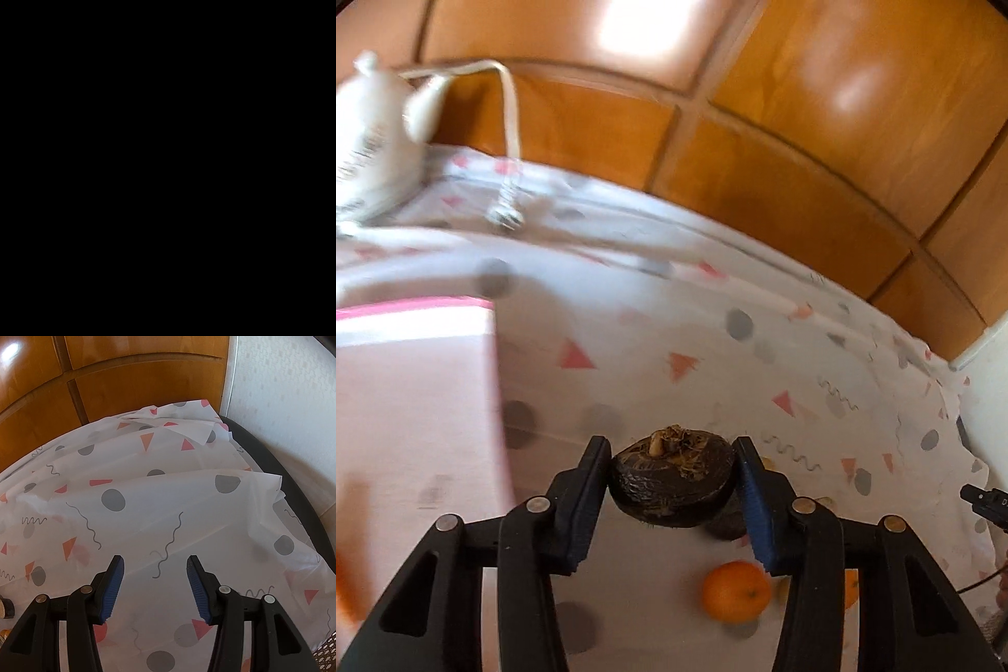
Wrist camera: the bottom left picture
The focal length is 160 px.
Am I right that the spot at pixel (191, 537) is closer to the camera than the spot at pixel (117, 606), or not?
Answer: no
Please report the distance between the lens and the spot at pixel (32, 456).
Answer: From the viewpoint of this photo, the spot at pixel (32, 456) is 26.0 centimeters away.
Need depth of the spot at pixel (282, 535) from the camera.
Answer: The spot at pixel (282, 535) is at a depth of 15.5 centimeters.
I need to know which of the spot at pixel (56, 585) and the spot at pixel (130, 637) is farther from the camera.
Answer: Comparing how far the spot at pixel (56, 585) and the spot at pixel (130, 637) are from the camera, the farther is the spot at pixel (56, 585).
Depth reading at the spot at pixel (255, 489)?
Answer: The spot at pixel (255, 489) has a depth from the camera of 16.7 centimeters.
